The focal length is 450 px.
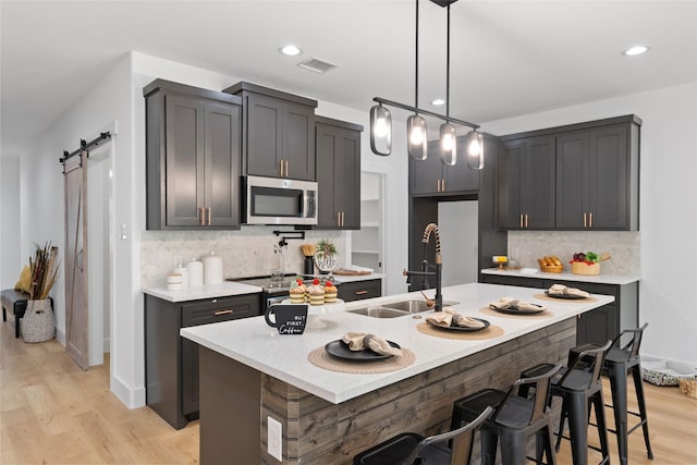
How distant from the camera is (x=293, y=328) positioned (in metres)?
2.02

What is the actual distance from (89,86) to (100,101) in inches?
12.5

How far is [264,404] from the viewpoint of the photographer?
5.64ft

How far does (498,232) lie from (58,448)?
4.69 meters

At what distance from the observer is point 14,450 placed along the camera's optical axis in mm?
2893

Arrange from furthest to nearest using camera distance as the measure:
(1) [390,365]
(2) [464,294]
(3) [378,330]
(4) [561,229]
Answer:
(4) [561,229] > (2) [464,294] > (3) [378,330] > (1) [390,365]

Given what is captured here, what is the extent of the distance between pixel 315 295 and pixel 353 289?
226 cm

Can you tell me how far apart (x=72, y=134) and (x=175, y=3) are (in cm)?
309

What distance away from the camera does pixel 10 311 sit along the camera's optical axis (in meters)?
6.34

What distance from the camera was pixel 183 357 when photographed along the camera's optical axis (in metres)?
3.14

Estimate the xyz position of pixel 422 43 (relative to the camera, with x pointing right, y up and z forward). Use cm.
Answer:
(55, 141, 336)

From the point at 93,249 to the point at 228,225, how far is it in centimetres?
185

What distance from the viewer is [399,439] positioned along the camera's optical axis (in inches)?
67.4

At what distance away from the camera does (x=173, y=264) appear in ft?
12.3

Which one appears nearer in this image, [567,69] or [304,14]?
[304,14]

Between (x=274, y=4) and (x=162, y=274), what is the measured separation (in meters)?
2.22

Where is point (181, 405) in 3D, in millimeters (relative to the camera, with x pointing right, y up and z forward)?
(-1158, -1199, 3131)

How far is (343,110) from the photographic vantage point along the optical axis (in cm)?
512

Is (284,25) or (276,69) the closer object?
(284,25)

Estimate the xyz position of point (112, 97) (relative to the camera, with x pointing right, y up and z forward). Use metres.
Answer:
(-2.04, 1.17, 3.91)

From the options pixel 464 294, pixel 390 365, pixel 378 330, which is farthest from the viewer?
pixel 464 294

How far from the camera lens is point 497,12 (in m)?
2.87

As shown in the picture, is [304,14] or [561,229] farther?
[561,229]
